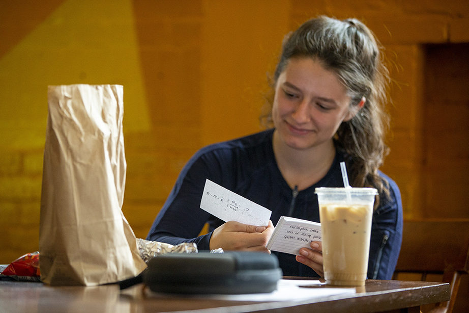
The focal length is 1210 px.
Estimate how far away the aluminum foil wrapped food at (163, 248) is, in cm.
185.0
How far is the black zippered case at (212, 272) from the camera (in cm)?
162.4
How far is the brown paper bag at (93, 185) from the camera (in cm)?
175.6
